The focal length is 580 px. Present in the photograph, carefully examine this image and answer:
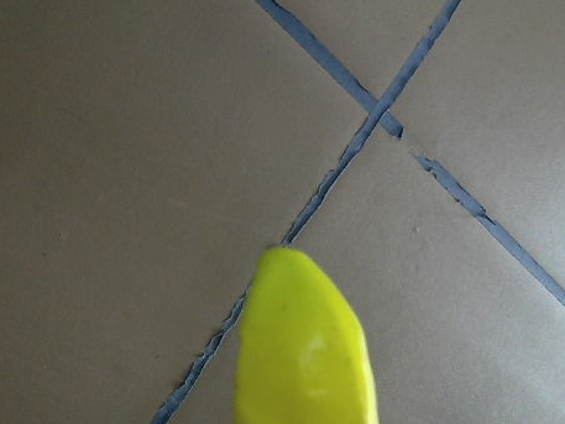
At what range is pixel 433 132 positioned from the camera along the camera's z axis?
39.3cm

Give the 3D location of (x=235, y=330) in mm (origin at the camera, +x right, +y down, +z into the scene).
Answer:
(-30, 75, 362)

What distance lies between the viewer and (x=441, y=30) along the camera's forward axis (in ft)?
1.24

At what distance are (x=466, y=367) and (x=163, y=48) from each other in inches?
13.20

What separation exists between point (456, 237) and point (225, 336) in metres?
0.19

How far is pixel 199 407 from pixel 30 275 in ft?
0.45

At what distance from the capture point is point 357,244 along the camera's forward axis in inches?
15.23

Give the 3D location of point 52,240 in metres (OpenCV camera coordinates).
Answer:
(-0.121, 0.015, 0.304)

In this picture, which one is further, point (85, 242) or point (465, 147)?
point (465, 147)

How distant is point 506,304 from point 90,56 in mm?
359

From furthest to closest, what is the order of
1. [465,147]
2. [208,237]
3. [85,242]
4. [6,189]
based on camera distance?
[465,147]
[208,237]
[85,242]
[6,189]

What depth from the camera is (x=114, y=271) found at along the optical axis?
322mm

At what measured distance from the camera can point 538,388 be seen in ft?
1.65

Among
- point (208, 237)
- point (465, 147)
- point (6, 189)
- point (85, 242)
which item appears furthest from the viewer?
point (465, 147)

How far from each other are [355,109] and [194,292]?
0.15 meters

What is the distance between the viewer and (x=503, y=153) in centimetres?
42.4

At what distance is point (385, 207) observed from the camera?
39.0 centimetres

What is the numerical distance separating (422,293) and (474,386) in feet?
0.36

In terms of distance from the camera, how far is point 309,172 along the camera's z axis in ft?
1.18

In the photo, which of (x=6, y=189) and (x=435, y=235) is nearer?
(x=6, y=189)

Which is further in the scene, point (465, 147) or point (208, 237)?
point (465, 147)

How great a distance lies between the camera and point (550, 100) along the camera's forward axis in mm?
432

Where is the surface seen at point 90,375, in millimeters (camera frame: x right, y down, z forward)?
(-110, 94, 328)
